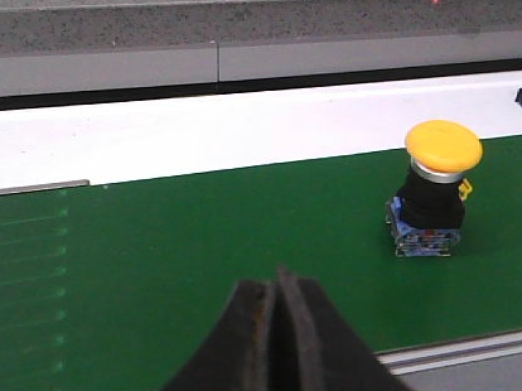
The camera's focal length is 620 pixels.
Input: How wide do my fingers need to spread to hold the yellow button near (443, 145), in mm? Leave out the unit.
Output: 36
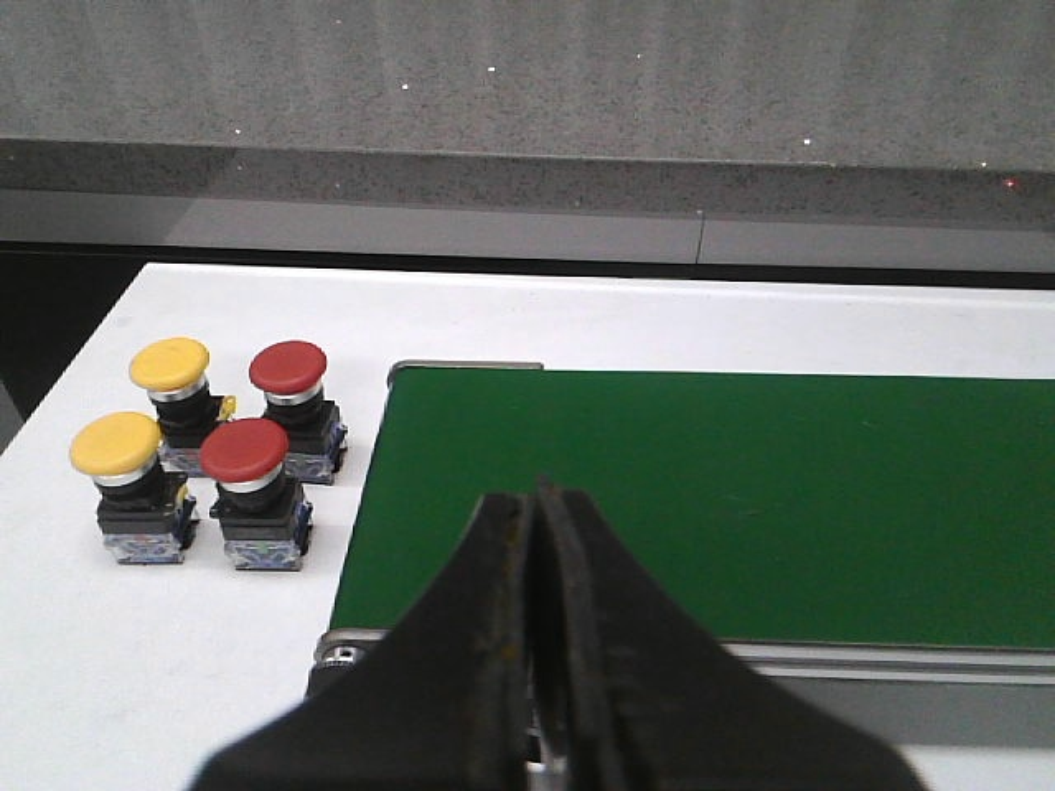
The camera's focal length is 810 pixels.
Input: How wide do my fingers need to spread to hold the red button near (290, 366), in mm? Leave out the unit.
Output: 37
